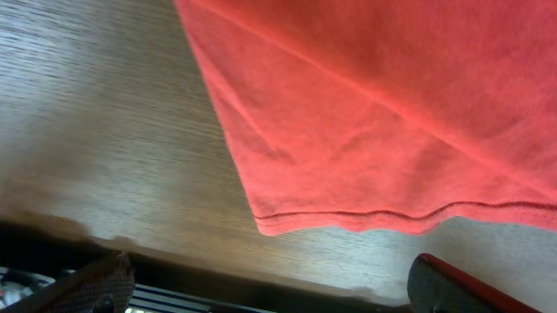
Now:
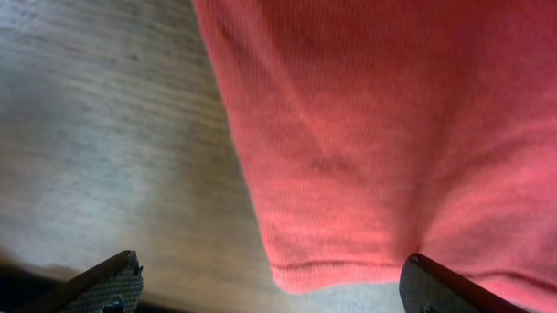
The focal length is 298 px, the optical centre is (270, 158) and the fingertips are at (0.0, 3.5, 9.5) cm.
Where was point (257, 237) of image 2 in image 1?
[246, 200]
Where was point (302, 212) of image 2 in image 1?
[267, 182]
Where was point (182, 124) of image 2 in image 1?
[204, 138]
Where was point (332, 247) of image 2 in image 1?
[288, 203]
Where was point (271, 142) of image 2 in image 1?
[245, 144]
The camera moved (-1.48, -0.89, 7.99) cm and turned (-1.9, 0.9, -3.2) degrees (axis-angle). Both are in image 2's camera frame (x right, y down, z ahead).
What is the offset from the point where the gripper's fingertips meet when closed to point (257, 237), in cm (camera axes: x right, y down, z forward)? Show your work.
Match in image 1: (246, 200)
Lens distortion: small
Without the rotation = (246, 200) rotated by (1.9, -0.9, 3.2) degrees = (239, 188)
Shift in y = 188 - 237 = -49 px
Pixels from centre = 188 - 158 = 30 px
Depth = (focal length * move down - pixels from centre * move ahead) / shift = (298 * (-0.89) - 30 * 7.99) / (-49) = (-265.22 - 239.7) / (-49) = -504.92 / (-49) = 10.3 cm
Right of the camera = (x - centre x) * depth / focal length = (257 - 270) * 10.3 / 298 = -0.4 cm
Down from the camera = (y - centre y) * depth / focal length = (237 - 158) * 10.3 / 298 = 2.7 cm
Offset = (right, down, depth) - fingertips = (-0.4, 2.7, 10.3) - (0.0, 3.5, 9.5) = (-0.4, -0.8, 0.8) cm
Between the fingers? maybe
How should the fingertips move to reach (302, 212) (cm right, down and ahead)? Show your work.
Match in image 1: (267, 182)
Lens distortion: small
Without the rotation = (267, 182) rotated by (1.9, -0.9, 3.2) degrees = (261, 172)
Shift in x = 261 - 302 = -41 px
Pixels from centre = 261 - 270 = -9 px
Depth = (focal length * move right - pixels from centre * move ahead) / shift = (298 * (-1.48) - (-9) * 7.99) / (-41) = (-441.04 - (-71.91)) / (-41) = -369.13 / (-41) = 9.0 cm
Right of the camera = (x - centre x) * depth / focal length = (302 - 270) * 9.0 / 298 = 1.0 cm
Down from the camera = (y - centre y) * depth / focal length = (212 - 158) * 9.0 / 298 = 1.6 cm
Offset = (right, down, depth) - fingertips = (1.0, 1.6, 9.0) - (0.0, 3.5, 9.5) = (1.0, -1.9, -0.5) cm
Between the fingers? no
